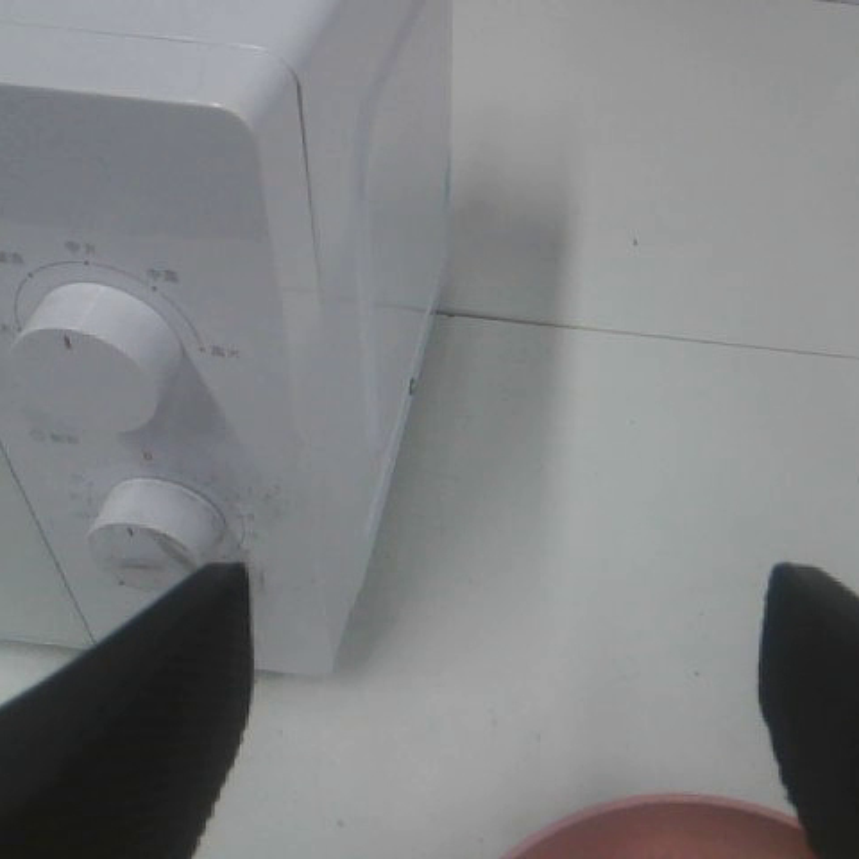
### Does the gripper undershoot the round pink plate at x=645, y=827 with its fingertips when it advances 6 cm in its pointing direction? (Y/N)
Y

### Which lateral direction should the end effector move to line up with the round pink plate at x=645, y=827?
Right

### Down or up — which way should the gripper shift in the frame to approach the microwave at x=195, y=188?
Up

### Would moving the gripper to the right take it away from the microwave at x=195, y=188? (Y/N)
Y

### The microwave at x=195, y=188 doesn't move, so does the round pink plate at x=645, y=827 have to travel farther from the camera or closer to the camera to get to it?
Closer

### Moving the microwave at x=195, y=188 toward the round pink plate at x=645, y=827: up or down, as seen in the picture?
Down

